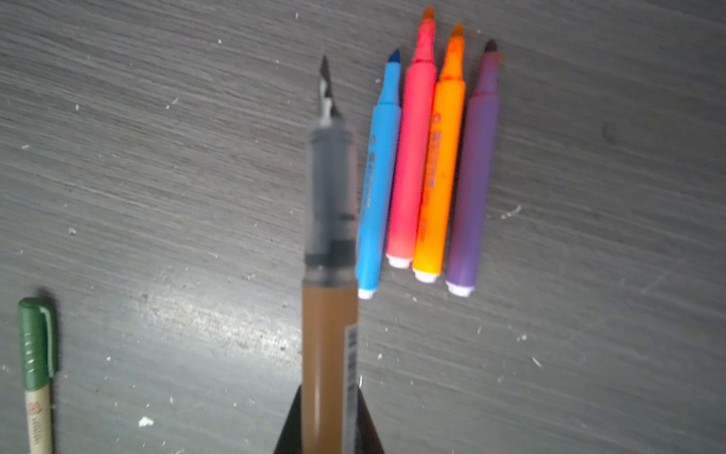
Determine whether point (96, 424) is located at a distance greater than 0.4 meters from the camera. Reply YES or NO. NO
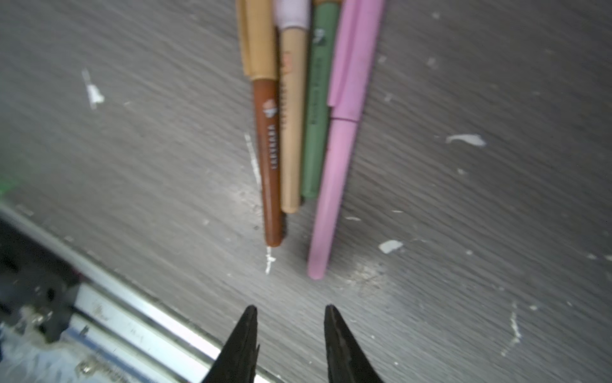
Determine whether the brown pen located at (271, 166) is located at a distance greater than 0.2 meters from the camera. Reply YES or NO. NO
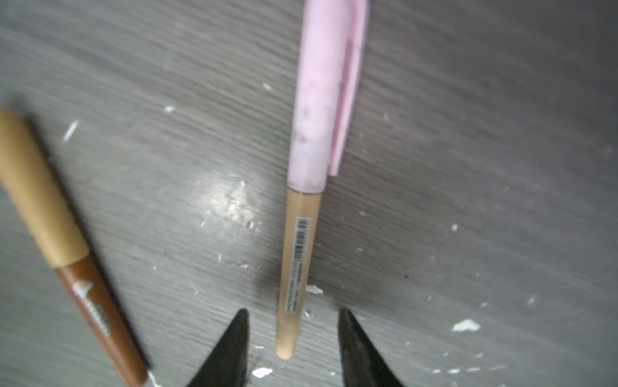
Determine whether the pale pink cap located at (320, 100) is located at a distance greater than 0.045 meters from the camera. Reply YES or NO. YES
